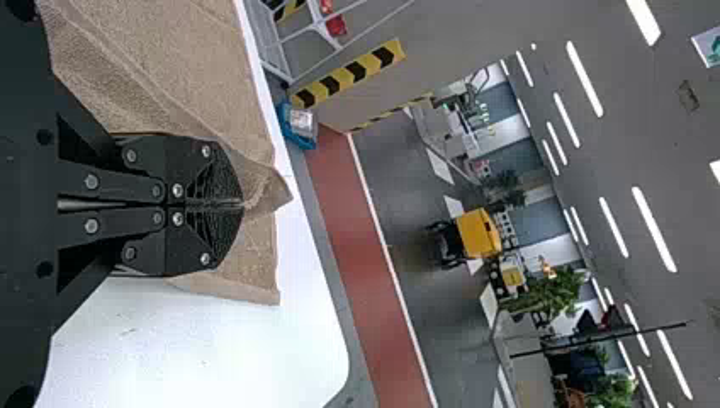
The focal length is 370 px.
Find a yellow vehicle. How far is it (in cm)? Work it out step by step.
Position in the image: (469, 235)
Edges: (459, 218), (472, 259)
Apparent size = sqrt((472 - 459)**2 + (259 - 218)**2) = 43 px
True size ~ 51.5 cm
Distance from the camera = focal length * true size / apparent size = 370 * 51.5 / 43 = 443.1 cm
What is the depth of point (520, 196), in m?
13.848
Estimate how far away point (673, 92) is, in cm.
330.8
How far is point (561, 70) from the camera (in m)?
6.736
